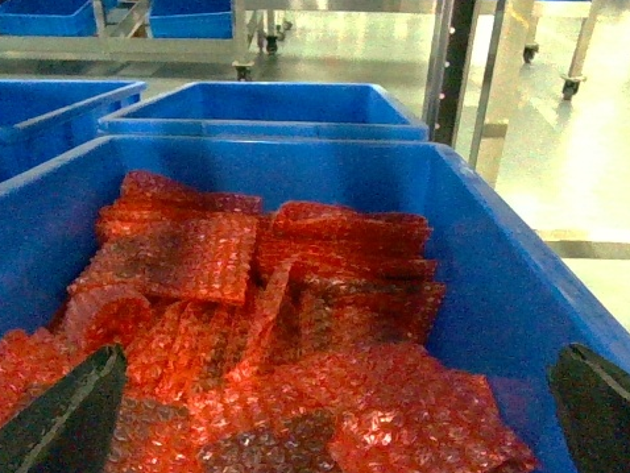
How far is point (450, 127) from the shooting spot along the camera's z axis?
0.807 m

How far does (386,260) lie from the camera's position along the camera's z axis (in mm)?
446

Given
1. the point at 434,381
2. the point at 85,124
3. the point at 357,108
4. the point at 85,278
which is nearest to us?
the point at 434,381

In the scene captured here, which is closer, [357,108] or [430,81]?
[430,81]

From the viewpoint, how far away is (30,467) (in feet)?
0.216

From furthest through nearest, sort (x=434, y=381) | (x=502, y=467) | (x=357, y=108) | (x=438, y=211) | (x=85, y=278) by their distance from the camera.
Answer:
(x=357, y=108)
(x=438, y=211)
(x=85, y=278)
(x=434, y=381)
(x=502, y=467)

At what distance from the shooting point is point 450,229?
0.421 metres

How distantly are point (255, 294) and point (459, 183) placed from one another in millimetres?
177

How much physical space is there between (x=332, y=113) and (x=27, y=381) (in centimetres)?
79.8

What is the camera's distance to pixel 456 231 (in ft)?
1.313

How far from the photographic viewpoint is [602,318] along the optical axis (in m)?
0.220

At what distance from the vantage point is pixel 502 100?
77.3 centimetres

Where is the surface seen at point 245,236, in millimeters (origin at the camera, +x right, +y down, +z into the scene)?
(-59, 0, 442)

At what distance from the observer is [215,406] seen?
269 mm

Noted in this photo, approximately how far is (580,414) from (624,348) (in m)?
0.124

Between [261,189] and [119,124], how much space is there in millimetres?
166

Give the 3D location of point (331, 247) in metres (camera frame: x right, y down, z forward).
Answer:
(0.013, 0.009, 0.448)

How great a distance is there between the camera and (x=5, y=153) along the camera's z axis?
56.4 centimetres

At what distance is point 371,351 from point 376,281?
136 millimetres

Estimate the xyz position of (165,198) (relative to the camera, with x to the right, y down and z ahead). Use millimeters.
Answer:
(-142, -36, 494)

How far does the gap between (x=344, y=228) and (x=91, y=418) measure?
37.4cm

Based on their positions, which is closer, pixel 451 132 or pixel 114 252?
pixel 114 252

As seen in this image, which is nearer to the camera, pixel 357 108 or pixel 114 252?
pixel 114 252
